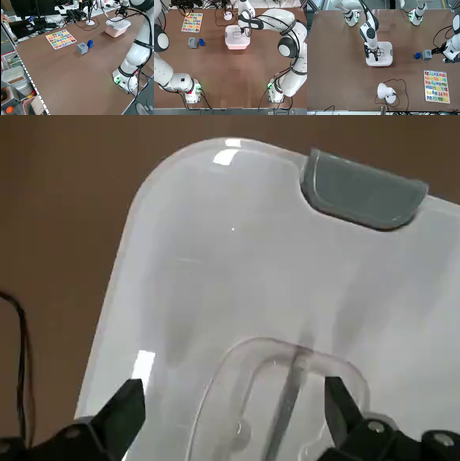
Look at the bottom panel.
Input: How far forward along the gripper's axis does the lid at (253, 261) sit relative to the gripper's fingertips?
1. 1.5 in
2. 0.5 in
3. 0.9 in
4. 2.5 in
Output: 3
